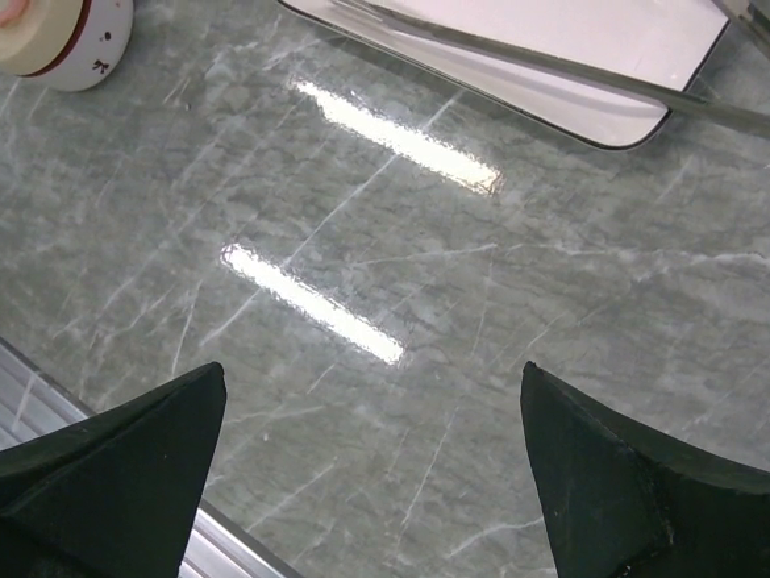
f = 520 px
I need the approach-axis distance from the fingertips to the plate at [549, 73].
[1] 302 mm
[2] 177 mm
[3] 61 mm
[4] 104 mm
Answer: [2]
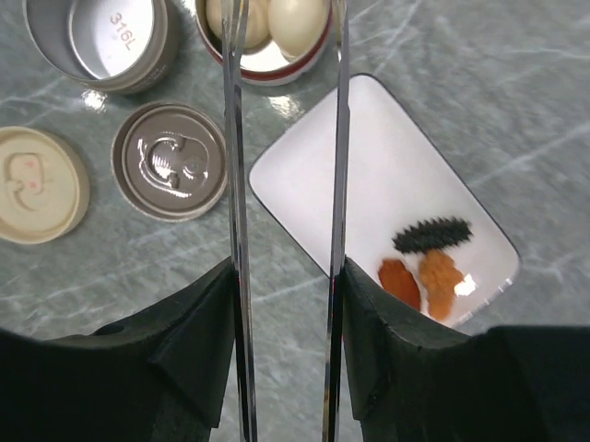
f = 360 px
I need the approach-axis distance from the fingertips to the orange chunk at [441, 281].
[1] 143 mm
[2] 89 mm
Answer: [2]
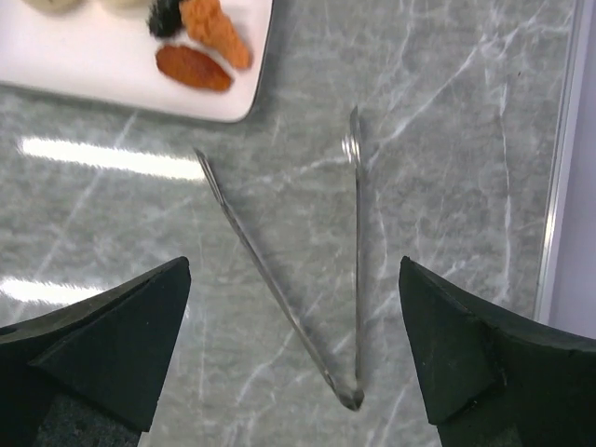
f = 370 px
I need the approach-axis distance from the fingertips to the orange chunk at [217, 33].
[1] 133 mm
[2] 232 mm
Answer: [2]
